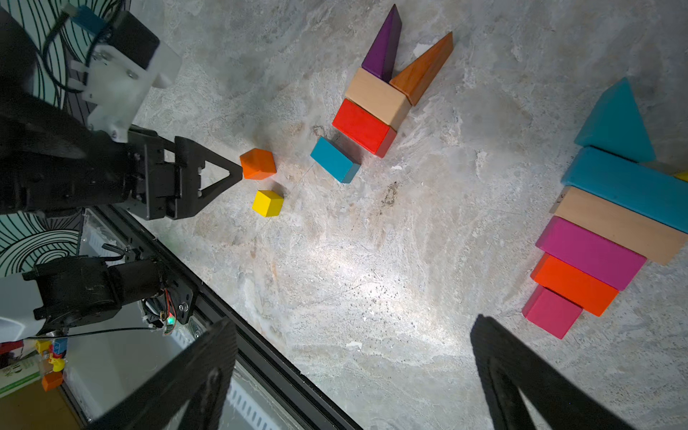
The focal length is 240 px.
From this vantage point, how far off is the pink block at (593,254)? Reply in plain English.

Measured from the camera, the pink block at (593,254) is 19.0 cm away.

fingertips to the orange cube at (256,160), full move in tool frame pls
Reply in plain English.

The hand-frame displacement from the fingertips to the orange cube at (256,160) is 11.8 cm left, 0.8 cm up and 23.2 cm forward.

Compute the lateral displacement of the pink block at (593,254) from the center of the fingertips. Reply in plain English.

The sideways correction needed to align the end effector with the pink block at (593,254) is 19.0 cm right.

